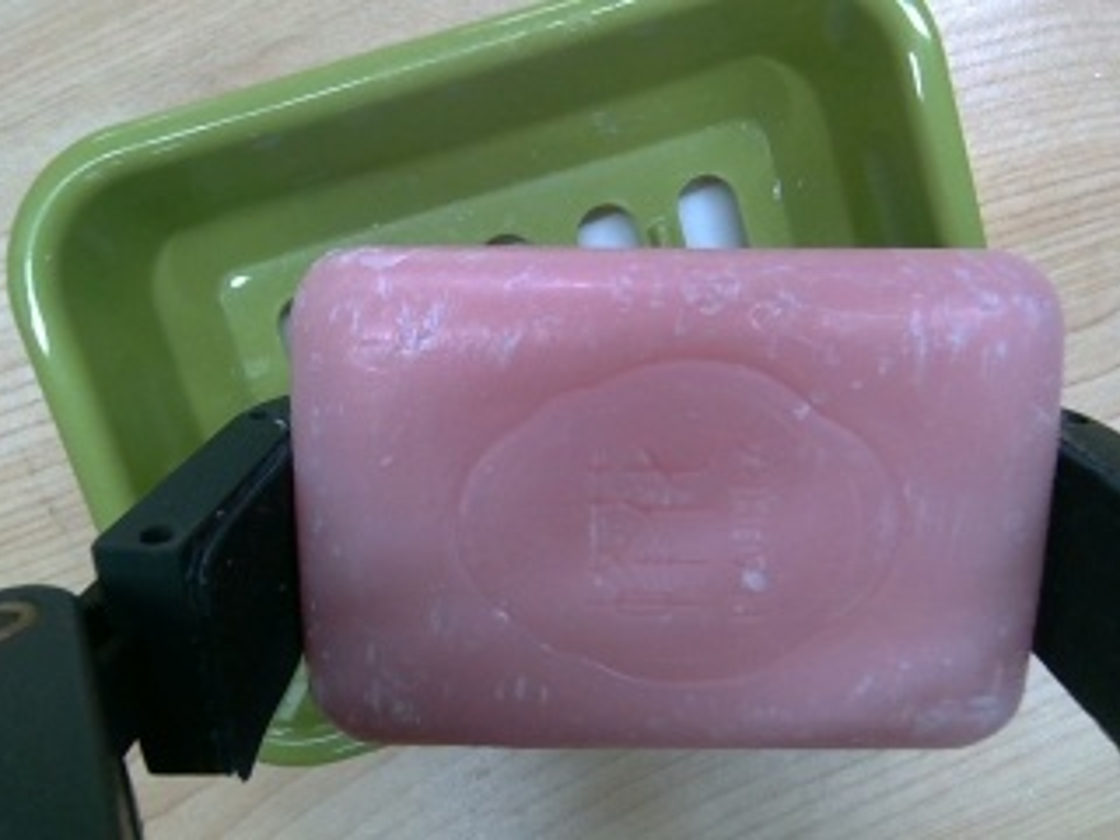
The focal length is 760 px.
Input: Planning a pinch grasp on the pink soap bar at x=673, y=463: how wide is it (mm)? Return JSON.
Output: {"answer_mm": 46}
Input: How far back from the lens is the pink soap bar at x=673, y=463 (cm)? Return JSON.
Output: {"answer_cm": 6.7}
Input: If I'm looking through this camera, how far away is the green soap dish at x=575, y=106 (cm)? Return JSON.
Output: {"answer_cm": 11.6}
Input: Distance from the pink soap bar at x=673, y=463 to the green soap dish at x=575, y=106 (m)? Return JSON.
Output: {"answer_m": 0.072}
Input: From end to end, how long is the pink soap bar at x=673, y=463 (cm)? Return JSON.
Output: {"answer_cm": 6.9}
